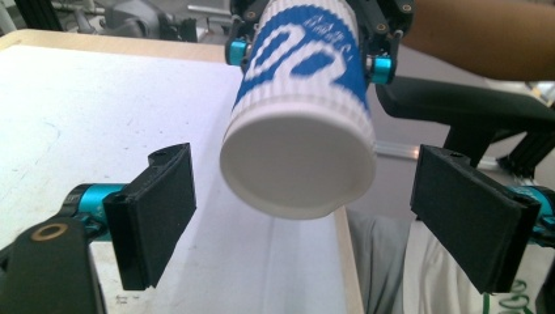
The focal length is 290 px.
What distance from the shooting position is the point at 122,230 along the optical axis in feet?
0.221

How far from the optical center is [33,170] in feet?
0.911

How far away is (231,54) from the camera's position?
175 mm

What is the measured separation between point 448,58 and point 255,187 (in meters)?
0.321

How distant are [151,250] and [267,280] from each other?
6.51 inches

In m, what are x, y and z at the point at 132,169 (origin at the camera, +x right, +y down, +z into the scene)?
(-0.148, 0.013, 0.290)

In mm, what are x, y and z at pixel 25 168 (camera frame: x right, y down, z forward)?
(-250, 11, 279)

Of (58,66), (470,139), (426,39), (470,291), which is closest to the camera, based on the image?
(470,291)

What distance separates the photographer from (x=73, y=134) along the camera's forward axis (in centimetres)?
32.1

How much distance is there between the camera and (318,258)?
23.7cm

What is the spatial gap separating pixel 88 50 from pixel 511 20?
599mm

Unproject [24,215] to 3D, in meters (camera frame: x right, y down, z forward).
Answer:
(-0.218, 0.050, 0.242)

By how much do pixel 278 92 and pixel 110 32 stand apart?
2.090 meters

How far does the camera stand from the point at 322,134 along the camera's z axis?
9.6 centimetres

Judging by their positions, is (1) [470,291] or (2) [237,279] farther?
(1) [470,291]

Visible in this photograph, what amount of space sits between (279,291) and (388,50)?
18.4 cm

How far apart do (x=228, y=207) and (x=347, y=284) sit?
0.122 metres

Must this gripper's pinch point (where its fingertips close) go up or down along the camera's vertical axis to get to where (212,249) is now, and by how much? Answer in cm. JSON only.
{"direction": "down", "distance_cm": 6.9}

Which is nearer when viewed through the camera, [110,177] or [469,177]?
[469,177]

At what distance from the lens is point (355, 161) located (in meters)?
0.102

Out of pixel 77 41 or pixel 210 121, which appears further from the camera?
pixel 77 41

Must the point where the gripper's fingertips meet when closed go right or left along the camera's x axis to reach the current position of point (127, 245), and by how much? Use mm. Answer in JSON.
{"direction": "left", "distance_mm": 46}

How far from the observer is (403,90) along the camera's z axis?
0.352m

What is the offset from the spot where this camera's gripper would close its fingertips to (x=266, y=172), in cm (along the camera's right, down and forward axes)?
(-1.4, -0.2, -0.5)

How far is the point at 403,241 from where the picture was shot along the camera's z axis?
33.9 centimetres

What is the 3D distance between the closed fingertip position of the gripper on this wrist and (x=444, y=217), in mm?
51

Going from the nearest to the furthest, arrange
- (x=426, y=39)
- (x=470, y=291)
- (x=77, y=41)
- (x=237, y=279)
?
1. (x=237, y=279)
2. (x=470, y=291)
3. (x=426, y=39)
4. (x=77, y=41)
